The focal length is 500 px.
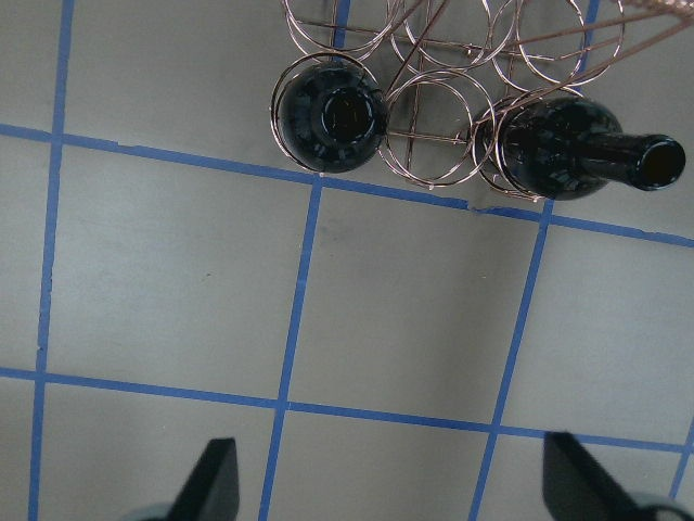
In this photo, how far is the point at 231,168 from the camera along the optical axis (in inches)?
18.85

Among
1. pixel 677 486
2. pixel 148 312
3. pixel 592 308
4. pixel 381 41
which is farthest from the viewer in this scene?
pixel 677 486

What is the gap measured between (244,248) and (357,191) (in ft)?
0.408

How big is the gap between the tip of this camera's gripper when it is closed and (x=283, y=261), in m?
0.355

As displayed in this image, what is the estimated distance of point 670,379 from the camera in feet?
1.849

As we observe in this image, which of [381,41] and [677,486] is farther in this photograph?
[677,486]

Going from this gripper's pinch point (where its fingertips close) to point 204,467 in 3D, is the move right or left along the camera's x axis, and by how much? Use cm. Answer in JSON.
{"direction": "left", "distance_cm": 4.8}

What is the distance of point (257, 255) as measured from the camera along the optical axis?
49.7 cm

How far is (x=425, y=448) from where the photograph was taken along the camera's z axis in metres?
0.554

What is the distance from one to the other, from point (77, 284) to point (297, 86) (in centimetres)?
31.6

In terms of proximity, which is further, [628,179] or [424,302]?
[424,302]

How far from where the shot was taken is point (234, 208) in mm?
487

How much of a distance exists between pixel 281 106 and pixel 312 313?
237 mm

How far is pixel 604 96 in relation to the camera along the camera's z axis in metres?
0.497

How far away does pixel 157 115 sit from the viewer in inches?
18.30

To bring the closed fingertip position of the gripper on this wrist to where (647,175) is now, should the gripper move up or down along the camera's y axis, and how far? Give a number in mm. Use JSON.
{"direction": "up", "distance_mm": 102}

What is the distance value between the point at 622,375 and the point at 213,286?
1.496 feet

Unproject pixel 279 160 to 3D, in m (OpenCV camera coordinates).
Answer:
(-0.071, -0.093, 0.482)

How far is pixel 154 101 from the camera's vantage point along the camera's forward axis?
462mm

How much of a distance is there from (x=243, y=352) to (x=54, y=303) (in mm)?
189

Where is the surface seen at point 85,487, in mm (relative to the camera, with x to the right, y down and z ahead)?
(-285, 245, 529)

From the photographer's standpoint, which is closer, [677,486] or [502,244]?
[502,244]

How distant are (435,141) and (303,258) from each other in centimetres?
17.4

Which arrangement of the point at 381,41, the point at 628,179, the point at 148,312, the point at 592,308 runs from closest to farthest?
1. the point at 628,179
2. the point at 381,41
3. the point at 148,312
4. the point at 592,308

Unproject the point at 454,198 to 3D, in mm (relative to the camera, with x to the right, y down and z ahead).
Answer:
(102, -59, 503)

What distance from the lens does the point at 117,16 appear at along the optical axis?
0.446 m

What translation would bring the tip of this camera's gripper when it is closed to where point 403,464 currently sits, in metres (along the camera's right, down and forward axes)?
(0.045, 0.169, 0.396)
